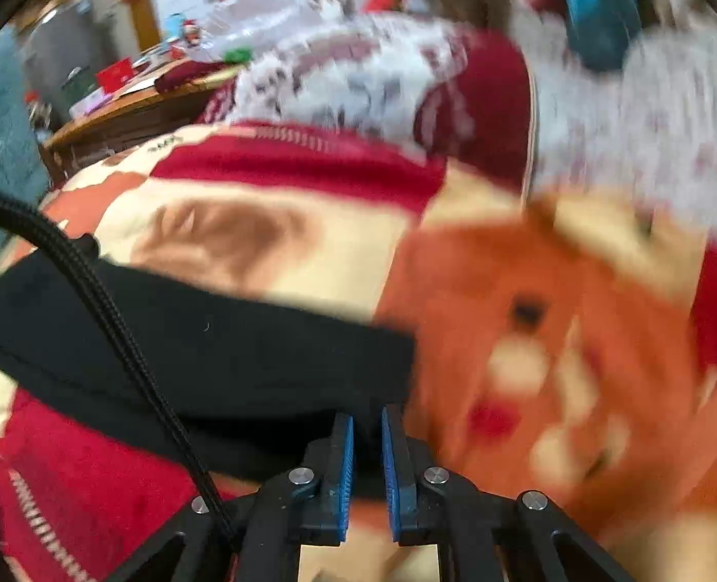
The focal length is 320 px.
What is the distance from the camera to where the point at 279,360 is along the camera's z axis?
162 millimetres

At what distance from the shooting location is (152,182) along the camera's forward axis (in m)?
0.298

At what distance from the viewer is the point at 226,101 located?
41.7 centimetres

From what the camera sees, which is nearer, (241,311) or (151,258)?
(241,311)

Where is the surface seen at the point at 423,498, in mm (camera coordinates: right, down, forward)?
(16, 51, 65)

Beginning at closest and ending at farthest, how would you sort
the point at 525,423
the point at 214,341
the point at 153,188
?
the point at 525,423
the point at 214,341
the point at 153,188

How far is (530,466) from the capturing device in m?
0.123

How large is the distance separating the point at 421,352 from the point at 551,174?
0.985ft

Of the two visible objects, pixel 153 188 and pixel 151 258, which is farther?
pixel 153 188

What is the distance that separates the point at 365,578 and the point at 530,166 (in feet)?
1.376

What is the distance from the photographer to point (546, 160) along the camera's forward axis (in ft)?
1.039

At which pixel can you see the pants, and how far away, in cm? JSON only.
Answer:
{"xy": [208, 344], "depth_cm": 16.7}

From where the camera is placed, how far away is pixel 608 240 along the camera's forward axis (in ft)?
0.459

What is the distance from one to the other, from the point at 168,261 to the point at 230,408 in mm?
154

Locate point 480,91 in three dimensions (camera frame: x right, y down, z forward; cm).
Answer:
(14.5, -25.2, 31.3)

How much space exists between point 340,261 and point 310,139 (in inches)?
7.88

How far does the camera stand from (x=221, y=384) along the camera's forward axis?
152 millimetres

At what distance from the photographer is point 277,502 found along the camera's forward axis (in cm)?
6.0
